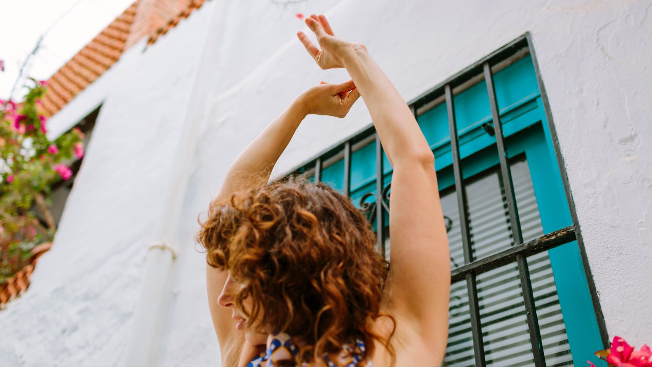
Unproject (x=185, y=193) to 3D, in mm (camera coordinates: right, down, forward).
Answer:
(-759, 56, 2891)

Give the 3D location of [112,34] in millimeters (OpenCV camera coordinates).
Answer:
(-2207, -1536, 5520)

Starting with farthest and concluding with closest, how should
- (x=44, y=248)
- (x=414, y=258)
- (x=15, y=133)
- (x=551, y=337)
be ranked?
(x=15, y=133), (x=44, y=248), (x=551, y=337), (x=414, y=258)

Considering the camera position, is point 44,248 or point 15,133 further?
point 15,133

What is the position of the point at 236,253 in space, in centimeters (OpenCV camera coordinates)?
(-15, 12, 91)

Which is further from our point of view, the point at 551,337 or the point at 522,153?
the point at 522,153

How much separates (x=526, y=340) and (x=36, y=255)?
3326mm

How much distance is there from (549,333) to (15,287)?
336cm

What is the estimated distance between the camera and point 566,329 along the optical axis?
4.71 feet

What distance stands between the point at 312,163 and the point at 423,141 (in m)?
1.36

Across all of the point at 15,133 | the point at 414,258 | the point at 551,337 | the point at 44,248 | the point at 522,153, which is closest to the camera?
the point at 414,258

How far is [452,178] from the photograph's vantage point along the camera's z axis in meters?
2.03

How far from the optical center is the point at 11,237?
412 cm

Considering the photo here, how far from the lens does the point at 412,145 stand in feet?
3.55

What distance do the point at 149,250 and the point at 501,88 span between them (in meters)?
1.77

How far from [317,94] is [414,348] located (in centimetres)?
72

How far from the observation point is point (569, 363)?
140cm

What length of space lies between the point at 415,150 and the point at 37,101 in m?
4.47

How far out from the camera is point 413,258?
974mm

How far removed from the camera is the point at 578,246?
1339 millimetres

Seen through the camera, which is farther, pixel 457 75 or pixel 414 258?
pixel 457 75

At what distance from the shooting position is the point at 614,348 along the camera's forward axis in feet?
3.44

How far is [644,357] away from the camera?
101 centimetres
